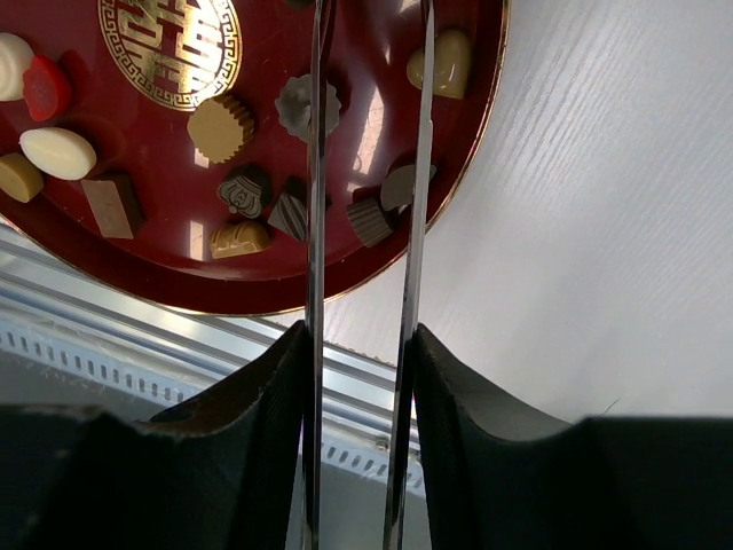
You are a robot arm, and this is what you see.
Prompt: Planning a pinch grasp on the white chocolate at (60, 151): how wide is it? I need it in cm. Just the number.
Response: 3.9

